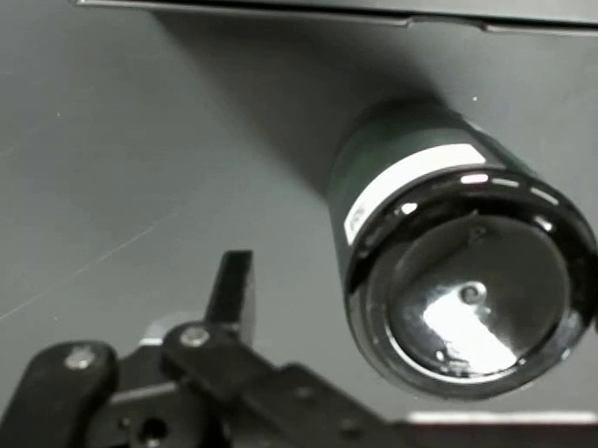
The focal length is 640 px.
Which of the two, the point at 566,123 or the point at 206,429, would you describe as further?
the point at 566,123

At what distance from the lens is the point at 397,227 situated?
0.152m

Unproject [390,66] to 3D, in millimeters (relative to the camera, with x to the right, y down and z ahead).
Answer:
(36, -62, 249)

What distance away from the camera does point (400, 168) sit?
0.169m

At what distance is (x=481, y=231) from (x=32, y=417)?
102 mm

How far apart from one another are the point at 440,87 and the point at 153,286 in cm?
14.8

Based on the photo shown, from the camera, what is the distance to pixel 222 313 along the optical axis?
4.98 inches

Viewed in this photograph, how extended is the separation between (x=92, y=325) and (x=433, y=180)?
0.193m

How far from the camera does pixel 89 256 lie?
277 millimetres

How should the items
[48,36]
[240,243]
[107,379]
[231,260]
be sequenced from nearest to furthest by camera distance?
1. [107,379]
2. [231,260]
3. [48,36]
4. [240,243]

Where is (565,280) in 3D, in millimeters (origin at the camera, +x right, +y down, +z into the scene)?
(64, 14, 155)

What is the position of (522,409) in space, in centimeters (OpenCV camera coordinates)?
(10.9, 9.0, 31.4)

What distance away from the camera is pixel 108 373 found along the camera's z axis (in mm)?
105

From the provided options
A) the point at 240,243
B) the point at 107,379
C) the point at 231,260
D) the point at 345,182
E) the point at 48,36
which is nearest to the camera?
the point at 107,379

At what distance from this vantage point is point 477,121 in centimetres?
25.8

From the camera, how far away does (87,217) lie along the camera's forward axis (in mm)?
270

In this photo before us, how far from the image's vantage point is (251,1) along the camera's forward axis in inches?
6.55

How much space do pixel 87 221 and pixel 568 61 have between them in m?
0.206

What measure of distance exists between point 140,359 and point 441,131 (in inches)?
4.58

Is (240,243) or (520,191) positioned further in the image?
(240,243)

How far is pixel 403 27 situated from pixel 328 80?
0.114 ft

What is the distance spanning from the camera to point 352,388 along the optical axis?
30.6 cm
